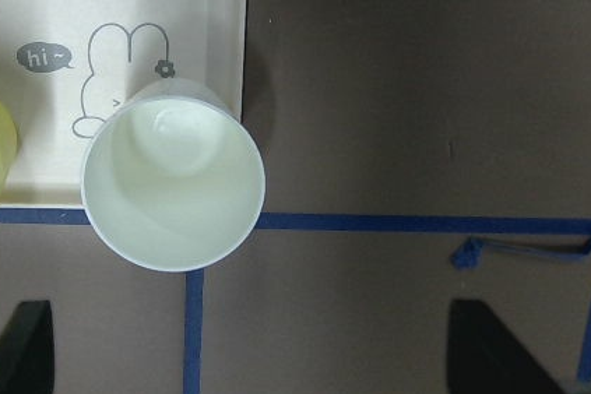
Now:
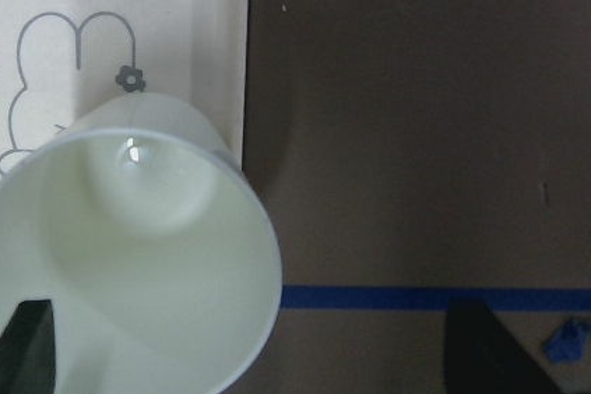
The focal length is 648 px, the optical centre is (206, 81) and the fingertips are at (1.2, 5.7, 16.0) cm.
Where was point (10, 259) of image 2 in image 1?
[98, 180]
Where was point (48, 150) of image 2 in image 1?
[117, 114]
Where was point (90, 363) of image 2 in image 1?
[143, 242]
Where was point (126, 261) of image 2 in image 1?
[162, 190]
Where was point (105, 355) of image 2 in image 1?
[152, 238]
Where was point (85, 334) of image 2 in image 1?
[140, 227]
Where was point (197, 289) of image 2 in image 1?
[210, 204]
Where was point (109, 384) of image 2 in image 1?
[154, 252]
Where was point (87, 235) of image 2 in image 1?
[135, 174]
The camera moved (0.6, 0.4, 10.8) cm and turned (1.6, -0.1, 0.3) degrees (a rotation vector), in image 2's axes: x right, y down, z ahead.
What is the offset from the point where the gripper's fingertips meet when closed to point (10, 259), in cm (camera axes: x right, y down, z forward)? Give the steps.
Match in image 1: (98, 180)
Lens distortion: small
Corrected for the turn = (98, 180) rotated by (-1.6, 0.1, -0.3) degrees = (99, 199)
Disparity in x = 99 - 10 = 89 px
Pixels from centre = 99 - 206 = -107 px
Depth = (focal length × move right - pixels from centre × move ahead) / disparity = (648 × 0.6 - (-107) × 10.8) / 89 = (388.8 - (-1155.6)) / 89 = 1544.4 / 89 = 17.4 cm
Right of the camera = (x - centre x) × depth / focal length = (10 - 206) × 17.4 / 648 = -5.3 cm
Down from the camera = (y - centre y) × depth / focal length = (259 - 81) × 17.4 / 648 = 4.8 cm
Offset = (right, down, depth) - fingertips = (-5.3, 4.8, 17.4) - (1.2, 5.7, 16.0) = (-6.5, -0.9, 1.4) cm
Would the fingertips close on that exact spot? no
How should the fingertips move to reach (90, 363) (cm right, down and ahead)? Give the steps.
Match in image 1: (143, 242)
Lens distortion: small
Corrected for the turn = (143, 242) rotated by (-1.6, 0.1, -0.3) degrees = (145, 262)
Disparity in y = 262 - 363 = -101 px
Pixels from centre = 262 - 81 = 181 px
Depth = (focal length × move down - pixels from centre × move ahead) / disparity = (648 × 0.4 - 181 × 10.8) / (-101) = (259.2 - 1954.8) / (-101) = -1695.6 / (-101) = 16.8 cm
Right of the camera = (x - centre x) × depth / focal length = (90 - 206) × 16.8 / 648 = -3.0 cm
Down from the camera = (y - centre y) × depth / focal length = (363 - 81) × 16.8 / 648 = 7.3 cm
Offset = (right, down, depth) - fingertips = (-3.0, 7.3, 16.8) - (1.2, 5.7, 16.0) = (-4.2, 1.6, 0.8) cm
Would the fingertips close on that exact spot? maybe
